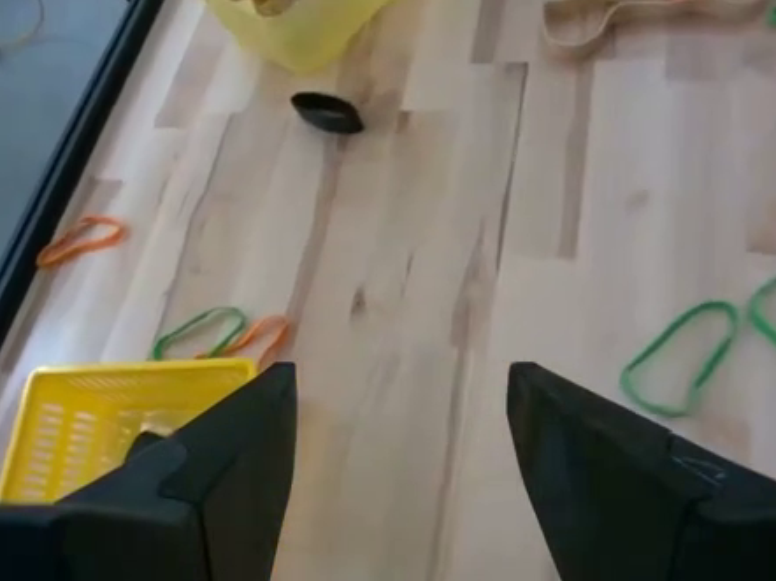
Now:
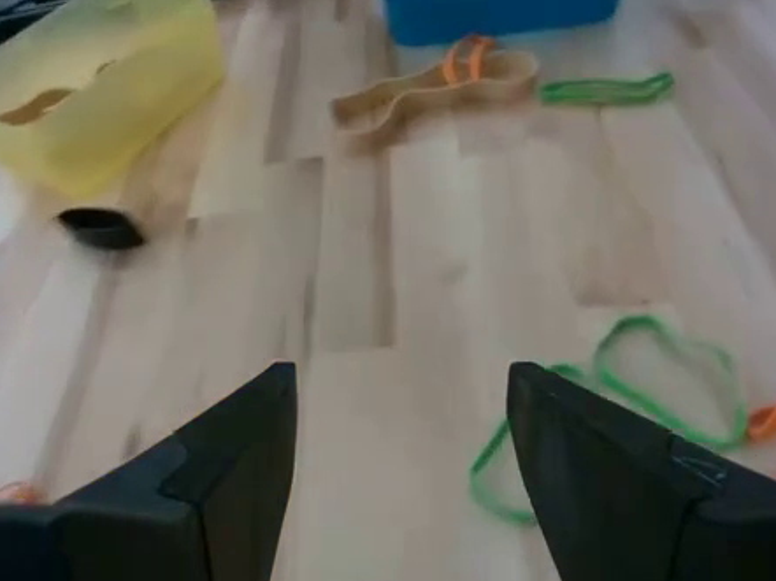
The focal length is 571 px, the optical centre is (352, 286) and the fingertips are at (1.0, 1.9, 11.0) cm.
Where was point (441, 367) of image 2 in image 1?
[613, 285]
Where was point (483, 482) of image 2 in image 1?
[634, 380]
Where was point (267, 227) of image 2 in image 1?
[471, 131]
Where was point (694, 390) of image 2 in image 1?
out of view
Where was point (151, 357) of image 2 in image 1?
[371, 234]
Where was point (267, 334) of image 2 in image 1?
[468, 231]
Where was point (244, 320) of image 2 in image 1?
[448, 216]
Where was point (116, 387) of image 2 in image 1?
[345, 253]
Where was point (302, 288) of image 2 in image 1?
[502, 193]
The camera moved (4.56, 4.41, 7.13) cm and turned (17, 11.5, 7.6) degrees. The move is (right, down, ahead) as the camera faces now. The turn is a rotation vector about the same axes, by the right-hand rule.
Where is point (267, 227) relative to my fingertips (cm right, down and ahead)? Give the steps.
In image 1: (471, 131)
Lens distortion: small
Corrected for the turn = (471, 131) rotated by (-17, -11.5, -7.6) degrees = (343, 299)
Shift in x = 343 − 267 = 76 px
Pixels from centre = 343 − 352 = -9 px
Depth = (focal length × move right − pixels from centre × move ahead) / shift = (571 × 4.56 − (-9) × 7.13) / 76 = (2603.76 − (-64.17)) / 76 = 2667.93 / 76 = 35.1 cm
Right of the camera = (x − centre x) × depth / focal length = (267 − 352) × 35.1 / 571 = -5.2 cm
Down from the camera = (y − centre y) × depth / focal length = (227 − 286) × 35.1 / 571 = -3.6 cm
From the fingertips = (right, down, depth) − fingertips = (-5.2, -3.6, 35.1) − (1.0, 1.9, 11.0) = (-6.2, -5.5, 24.1) cm
Would closing now pinch that exact spot? no
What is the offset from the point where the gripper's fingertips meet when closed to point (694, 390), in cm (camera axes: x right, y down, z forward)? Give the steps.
In image 1: out of view, so can't triangulate
Depth by eye ≈ 23.7 cm
Right of the camera ≈ 14.4 cm
Down from the camera ≈ 4.4 cm
From the fingertips = (right, down, depth) − fingertips = (14.4, 4.4, 23.7) − (1.0, 1.9, 11.0) = (13.4, 2.5, 12.7) cm
Would closing now pinch that exact spot? no
